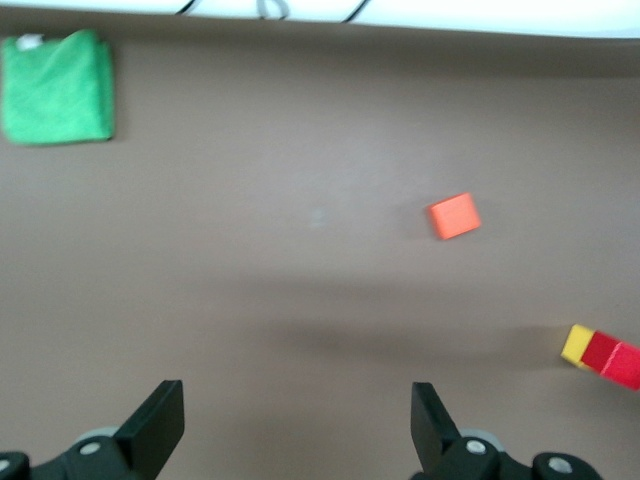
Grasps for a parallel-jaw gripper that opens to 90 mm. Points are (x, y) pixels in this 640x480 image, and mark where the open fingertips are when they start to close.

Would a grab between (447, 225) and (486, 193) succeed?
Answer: No

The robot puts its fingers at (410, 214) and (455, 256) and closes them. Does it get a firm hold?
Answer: No

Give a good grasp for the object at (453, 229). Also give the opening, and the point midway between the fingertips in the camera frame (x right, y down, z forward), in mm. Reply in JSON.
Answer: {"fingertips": [[425, 226], [476, 206]], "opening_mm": 76, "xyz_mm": [181, -40, 549]}

